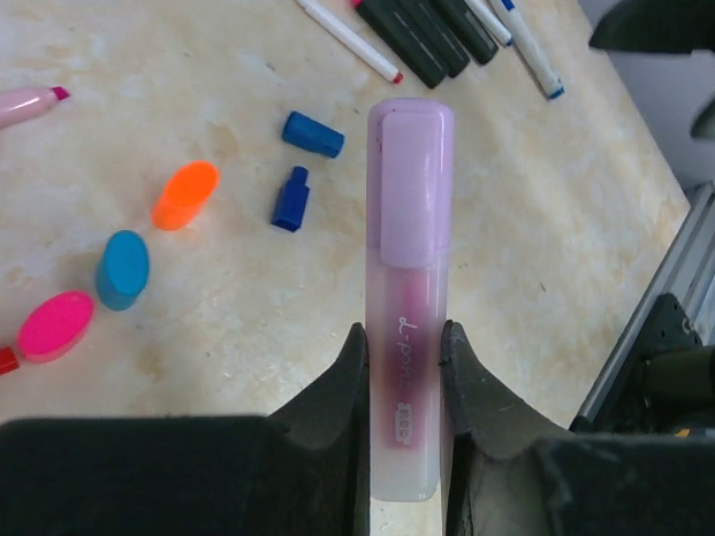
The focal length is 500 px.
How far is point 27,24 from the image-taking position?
0.745 feet

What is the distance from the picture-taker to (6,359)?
0.614ft

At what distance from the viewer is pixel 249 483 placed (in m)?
0.043

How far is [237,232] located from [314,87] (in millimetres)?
105

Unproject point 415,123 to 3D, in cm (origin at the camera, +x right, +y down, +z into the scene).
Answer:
(1.5, -3.7, 12.8)

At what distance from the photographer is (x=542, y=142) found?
400 millimetres

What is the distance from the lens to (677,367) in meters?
0.348

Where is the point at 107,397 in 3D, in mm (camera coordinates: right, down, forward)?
(-99, 52, 208)

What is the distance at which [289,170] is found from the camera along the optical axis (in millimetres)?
275

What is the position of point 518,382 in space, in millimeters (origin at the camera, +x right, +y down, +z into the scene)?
(108, 77, 323)

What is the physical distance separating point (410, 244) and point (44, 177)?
6.58 inches

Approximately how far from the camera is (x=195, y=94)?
258 mm

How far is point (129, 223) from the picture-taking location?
22.8 cm

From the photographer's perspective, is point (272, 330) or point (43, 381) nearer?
point (43, 381)

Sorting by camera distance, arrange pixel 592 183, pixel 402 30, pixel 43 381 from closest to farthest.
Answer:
pixel 43 381 → pixel 402 30 → pixel 592 183

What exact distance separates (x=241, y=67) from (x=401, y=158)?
18.1 cm

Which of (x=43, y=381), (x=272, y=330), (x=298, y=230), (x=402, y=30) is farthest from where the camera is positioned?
(x=402, y=30)

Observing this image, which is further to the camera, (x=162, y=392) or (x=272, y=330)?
(x=272, y=330)

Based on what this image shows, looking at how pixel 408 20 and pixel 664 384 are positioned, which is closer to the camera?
pixel 408 20

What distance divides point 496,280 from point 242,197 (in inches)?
6.96

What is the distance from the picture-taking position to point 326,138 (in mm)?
275

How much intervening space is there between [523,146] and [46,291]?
327 mm

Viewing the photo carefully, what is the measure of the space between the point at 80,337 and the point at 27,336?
0.021m
